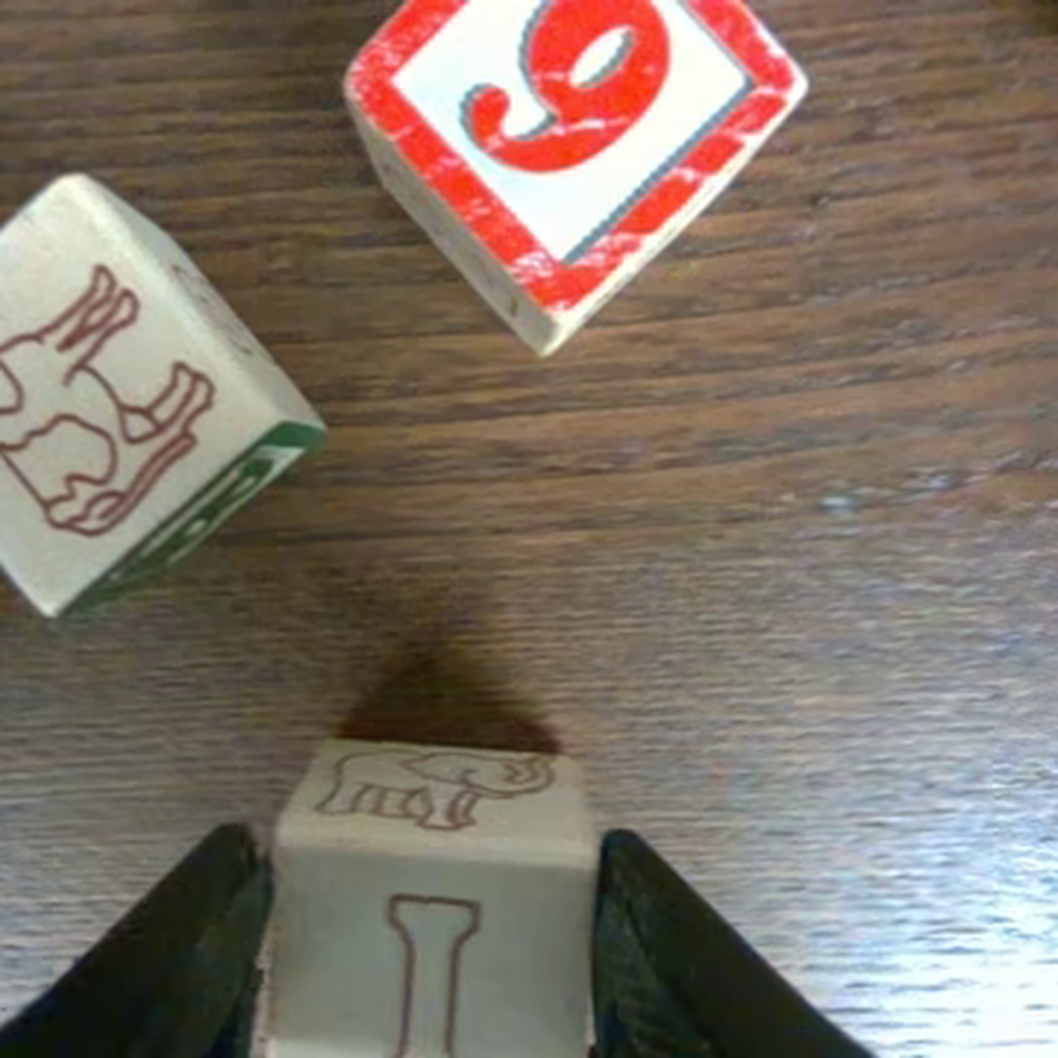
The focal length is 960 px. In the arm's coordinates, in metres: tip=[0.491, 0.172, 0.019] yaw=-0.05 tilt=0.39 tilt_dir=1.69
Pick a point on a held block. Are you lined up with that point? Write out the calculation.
Held block: pixel (430, 886)
Where the gripper would land: (418, 875)
Error right in the image ≈ 0.001 m
Error up in the image ≈ 0.002 m
Image right, in the arm's axes = (cos(yaw), sin(yaw)) = (cos(-0.05), sin(-0.05)) = (0.999, -0.050)
Image up, in the arm's axes = (-sin(yaw), cos(yaw)) = (0.050, 0.999)
Move = error right × image right + error up × image up = 0.001 × (0.999, -0.050) + 0.002 × (0.050, 0.999) = (0.001, 0.002) m
Goal = tip + move = (0.491, 0.172) + (0.001, 0.002) = (0.492, 0.174) m
Distance to move = √(0.001² + 0.002²) = 0.002 m
Lined up (within 0.02 m)? 0.002 < 0.02, so yes
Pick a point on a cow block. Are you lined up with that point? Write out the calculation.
Cow block: pixel (83, 389)
Where the gripper would land: (418, 875)
Error right in the image ≈ -0.031 m
Error up in the image ≈ 0.047 m
Image right, in the arm's axes = (cos(yaw), sin(yaw)) = (cos(-0.05), sin(-0.05)) = (0.999, -0.050)
Image up, in the arm's axes = (-sin(yaw), cos(yaw)) = (0.050, 0.999)
Move = error right × image right + error up × image up = -0.031 × (0.999, -0.050) + 0.047 × (0.050, 0.999) = (-0.029, 0.049) m
Goal = tip + move = (0.491, 0.172) + (-0.029, 0.049) = (0.462, 0.221) m
Distance to move = √((-0.029)² + 0.049²) = 0.057 m
Lined up (within 0.02 m)? 0.057 ≥ 0.02, so no
